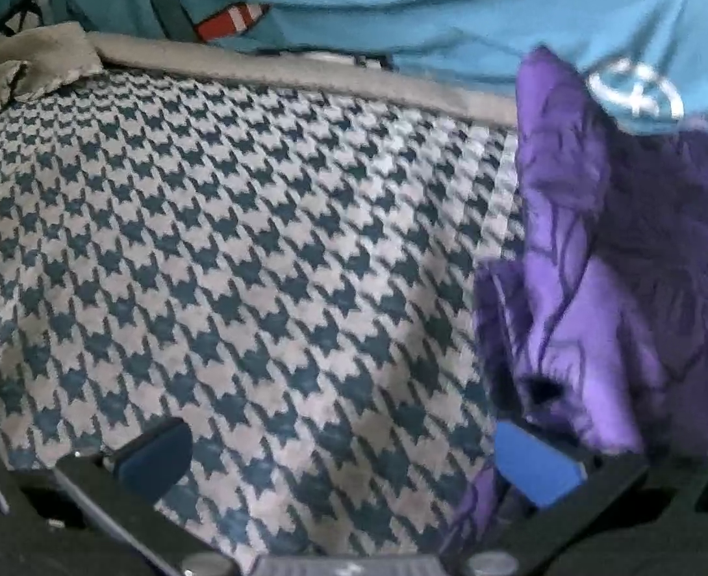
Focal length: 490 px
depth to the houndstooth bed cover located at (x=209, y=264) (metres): 0.227
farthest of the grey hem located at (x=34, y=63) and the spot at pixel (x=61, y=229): grey hem located at (x=34, y=63)
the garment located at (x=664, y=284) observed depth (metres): 0.171
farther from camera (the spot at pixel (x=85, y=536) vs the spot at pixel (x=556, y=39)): spot at pixel (x=556, y=39)
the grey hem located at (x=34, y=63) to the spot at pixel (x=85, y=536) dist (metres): 0.437
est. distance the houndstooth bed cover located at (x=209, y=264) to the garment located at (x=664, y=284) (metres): 0.202
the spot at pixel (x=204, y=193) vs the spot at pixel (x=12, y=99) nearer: spot at pixel (x=204, y=193)
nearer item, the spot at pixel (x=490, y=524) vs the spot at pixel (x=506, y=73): spot at pixel (x=490, y=524)
